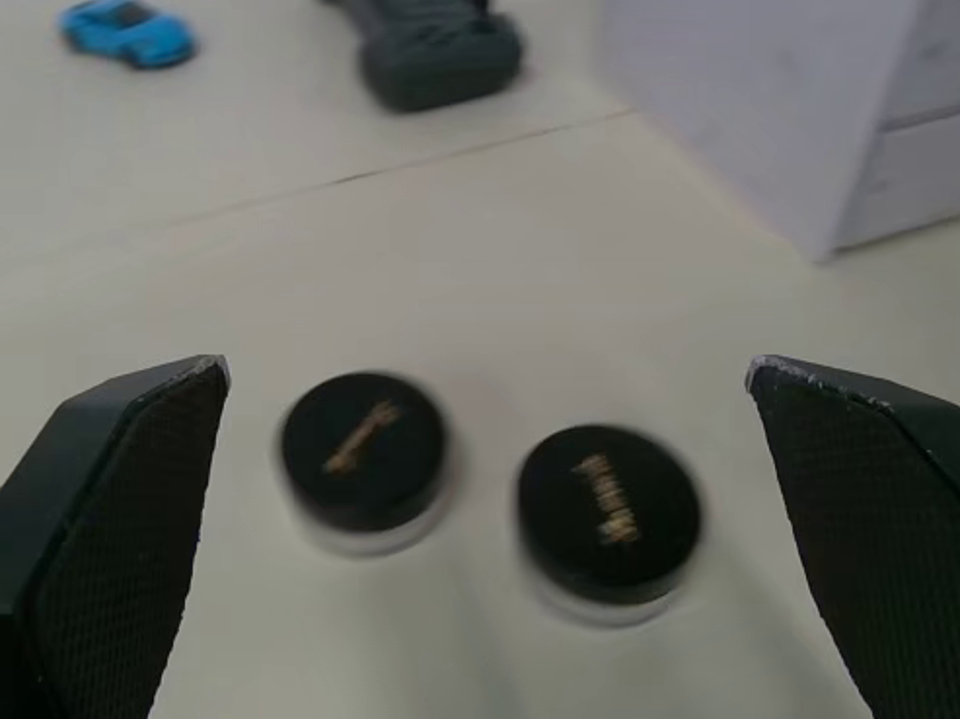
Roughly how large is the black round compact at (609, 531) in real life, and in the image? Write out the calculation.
Real size ≈ 5.4 cm
Endpoints: (609, 427), (609, 624)
Size in pixels = 624 - 427 = 197 px
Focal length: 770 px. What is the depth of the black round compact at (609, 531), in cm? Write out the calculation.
Depth = focal length × real size / size in pixels = 770 × 5.4 / 197 = 21.1 cm
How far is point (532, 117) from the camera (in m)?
0.408
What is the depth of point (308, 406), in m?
0.233
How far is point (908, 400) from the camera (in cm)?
7.7
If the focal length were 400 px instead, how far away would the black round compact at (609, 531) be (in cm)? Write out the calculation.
Depth = focal length × real size / size in pixels = 400 × 5.4 / 197 = 11.0 cm
